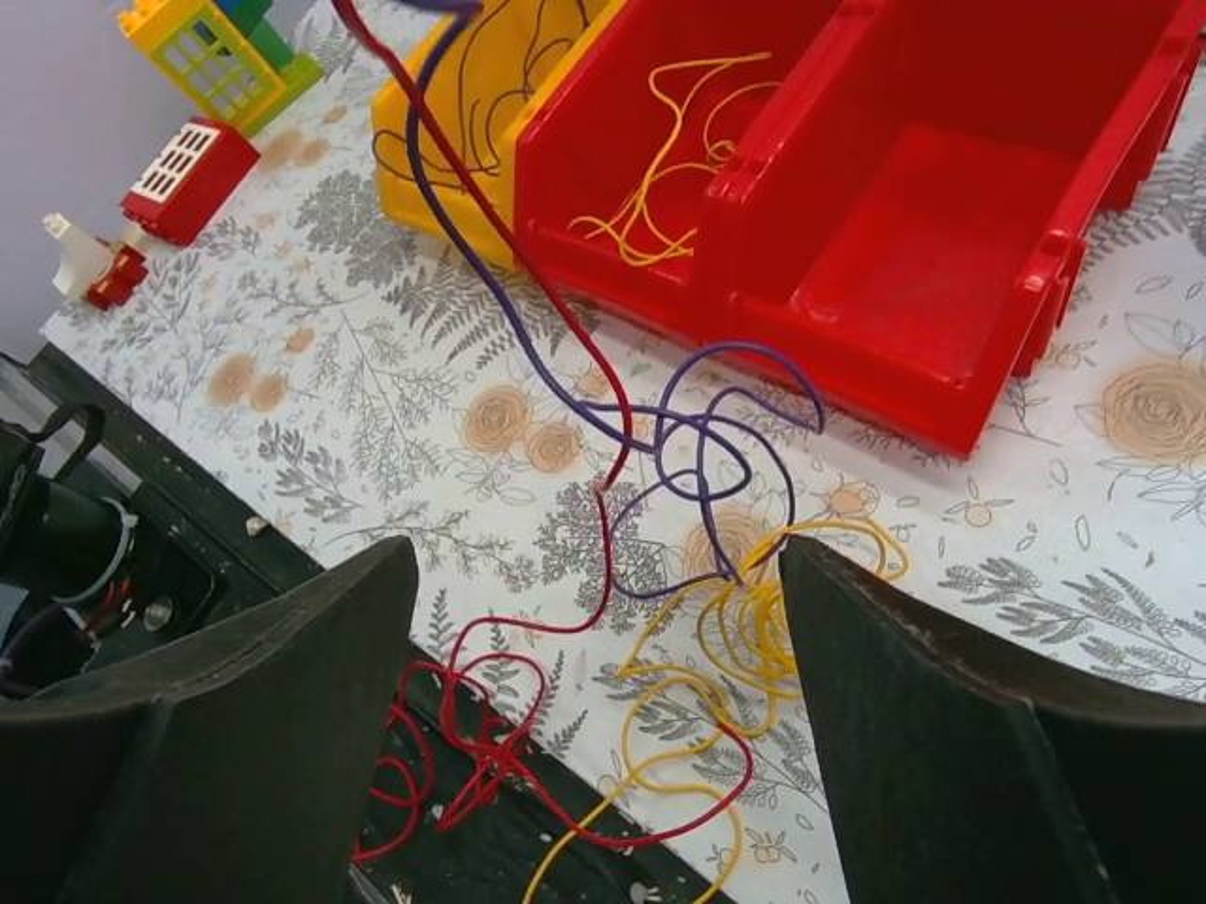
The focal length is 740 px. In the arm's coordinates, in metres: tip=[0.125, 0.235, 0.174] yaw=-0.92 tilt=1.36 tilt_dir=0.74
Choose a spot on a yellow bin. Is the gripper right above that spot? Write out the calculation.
Yellow bin: pixel (521, 46)
Going straight down, the gripper lands at: (759, 690)
Error right in the image ≈ -0.100 m
Error up in the image ≈ 0.378 m
Image right, in the arm's axes = (cos(yaw), sin(yaw)) = (cos(-0.92), sin(-0.92)) = (0.606, -0.796)
Image up, in the arm's axes = (-sin(yaw), cos(yaw)) = (0.796, 0.606)
Move = error right · image right + error up · image up = -0.100 · (0.606, -0.796) + 0.378 · (0.796, 0.606) = (0.240, 0.309) m
Goal = tip + move = (0.125, 0.235) + (0.240, 0.309) = (0.365, 0.544) m
Distance to move = √(0.240² + 0.309²) = 0.391 m
Lined up (within 0.02 m)? 0.391 ≥ 0.02, so no
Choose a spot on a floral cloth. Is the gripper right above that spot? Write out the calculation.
Floral cloth: pixel (311, 349)
Going straight down, the gripper lands at: (759, 690)
Error right in the image ≈ -0.263 m
Error up in the image ≈ 0.226 m
Image right, in the arm's axes = (cos(yaw), sin(yaw)) = (cos(-0.92), sin(-0.92)) = (0.606, -0.796)
Image up, in the arm's axes = (-sin(yaw), cos(yaw)) = (0.796, 0.606)
Move = error right · image right + error up · image up = -0.263 · (0.606, -0.796) + 0.226 · (0.796, 0.606) = (0.021, 0.346) m
Goal = tip + move = (0.125, 0.235) + (0.021, 0.346) = (0.146, 0.581) m
Distance to move = √(0.021² + 0.346²) = 0.347 m
Lined up (within 0.02 m)? 0.347 ≥ 0.02, so no
